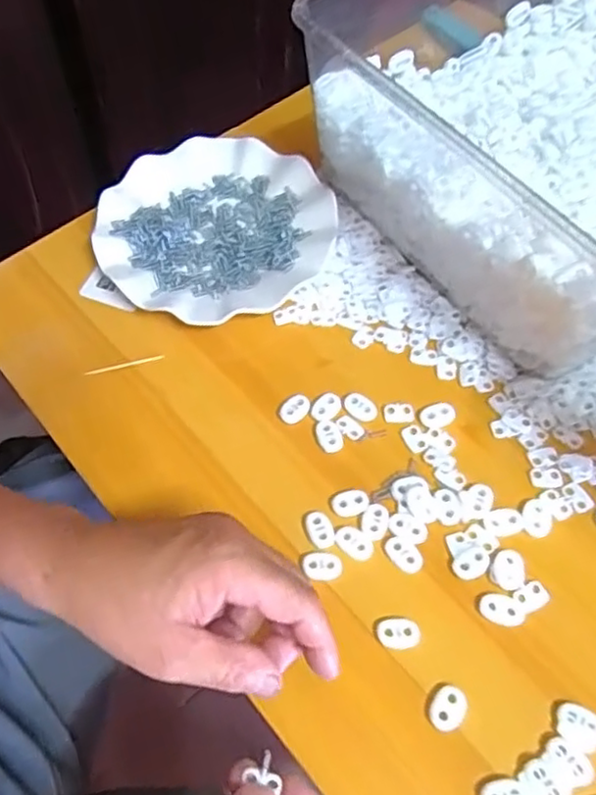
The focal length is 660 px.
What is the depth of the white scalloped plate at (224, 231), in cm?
52.5
